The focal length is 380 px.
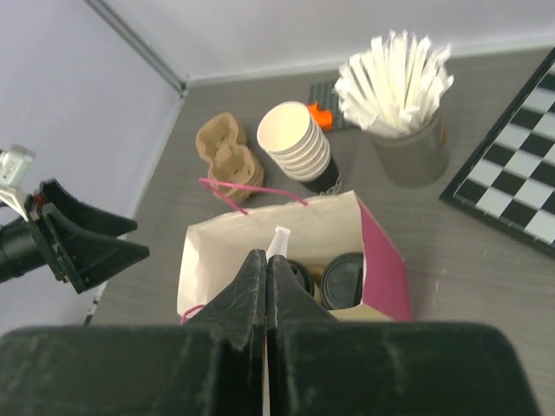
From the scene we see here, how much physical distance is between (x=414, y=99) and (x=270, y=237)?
0.827ft

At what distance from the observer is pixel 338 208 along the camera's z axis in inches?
15.86

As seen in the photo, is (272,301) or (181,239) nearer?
(272,301)

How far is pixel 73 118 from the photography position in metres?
0.867

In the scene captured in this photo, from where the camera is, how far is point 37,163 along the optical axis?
0.810 meters

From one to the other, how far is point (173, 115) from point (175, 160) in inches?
6.47

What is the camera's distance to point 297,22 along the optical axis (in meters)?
0.779

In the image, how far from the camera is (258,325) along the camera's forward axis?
77 mm

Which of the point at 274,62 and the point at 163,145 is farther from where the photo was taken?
the point at 163,145

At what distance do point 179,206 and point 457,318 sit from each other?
2.043 feet

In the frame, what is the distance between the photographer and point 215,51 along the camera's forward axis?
0.943 metres

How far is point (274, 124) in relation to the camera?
0.578 meters

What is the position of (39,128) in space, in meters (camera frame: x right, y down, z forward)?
(-0.516, -0.172, 0.805)

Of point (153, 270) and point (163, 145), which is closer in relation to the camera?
point (153, 270)

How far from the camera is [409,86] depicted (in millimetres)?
493

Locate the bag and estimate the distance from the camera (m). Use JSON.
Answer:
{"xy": [216, 251], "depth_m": 0.479}

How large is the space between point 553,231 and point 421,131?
0.221 metres

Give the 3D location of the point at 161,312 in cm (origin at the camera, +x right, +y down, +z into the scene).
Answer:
(-24.3, 21.9, 78.1)
